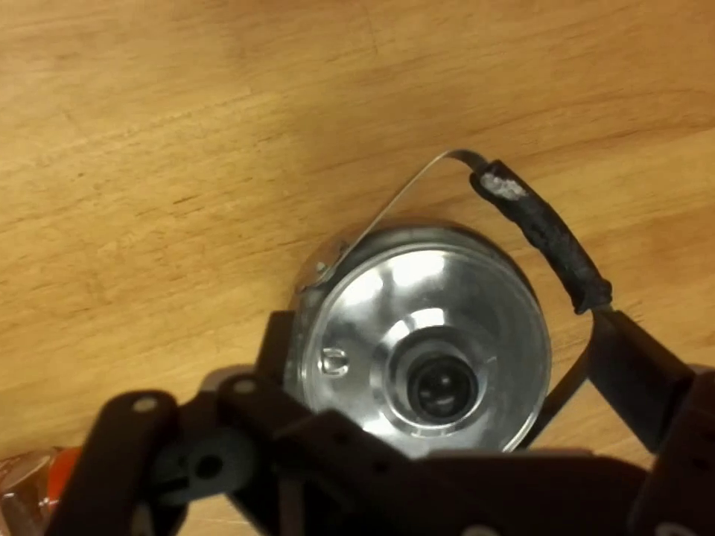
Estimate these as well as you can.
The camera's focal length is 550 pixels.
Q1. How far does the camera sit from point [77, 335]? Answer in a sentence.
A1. By my estimate, point [77, 335] is 266 mm from the camera.

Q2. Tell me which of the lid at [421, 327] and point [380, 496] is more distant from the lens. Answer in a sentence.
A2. Between the lid at [421, 327] and point [380, 496], the more distant from the lens is the lid at [421, 327].

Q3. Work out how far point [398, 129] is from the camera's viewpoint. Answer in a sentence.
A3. The distance from the camera to point [398, 129] is 268 mm.

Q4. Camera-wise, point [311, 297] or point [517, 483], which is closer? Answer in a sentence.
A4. Of point [311, 297] and point [517, 483], the one in front from the camera's view is point [517, 483].

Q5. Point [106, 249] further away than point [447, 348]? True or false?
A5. true

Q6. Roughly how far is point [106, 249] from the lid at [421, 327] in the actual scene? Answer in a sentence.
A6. The vector from point [106, 249] to the lid at [421, 327] has a length of 157 mm.

